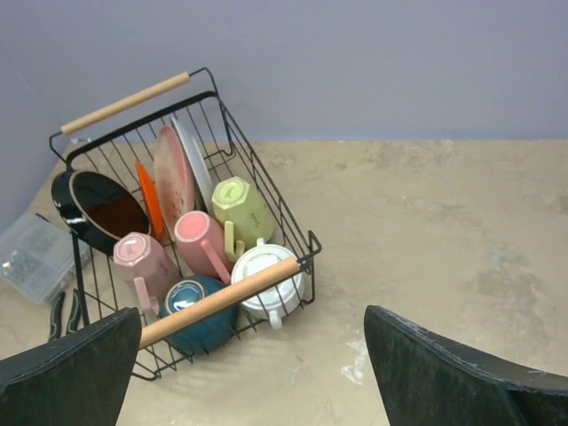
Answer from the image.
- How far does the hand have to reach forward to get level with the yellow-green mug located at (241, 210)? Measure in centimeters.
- Estimated 35.7 cm.
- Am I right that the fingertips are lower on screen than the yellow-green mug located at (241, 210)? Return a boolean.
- True.
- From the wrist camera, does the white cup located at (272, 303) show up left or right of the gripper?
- Right, I think.
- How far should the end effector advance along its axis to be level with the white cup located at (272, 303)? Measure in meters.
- Approx. 0.238 m.
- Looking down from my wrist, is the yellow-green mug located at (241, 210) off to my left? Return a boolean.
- True
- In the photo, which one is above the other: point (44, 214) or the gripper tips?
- Point (44, 214) appears above the gripper tips in the photo.
